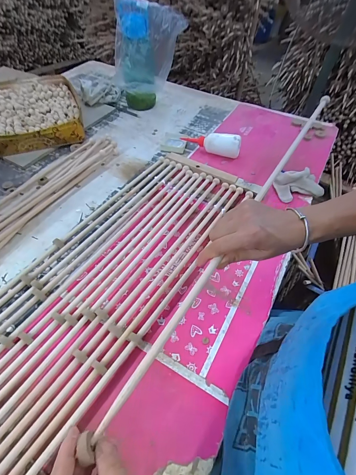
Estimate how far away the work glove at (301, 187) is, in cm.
65.6
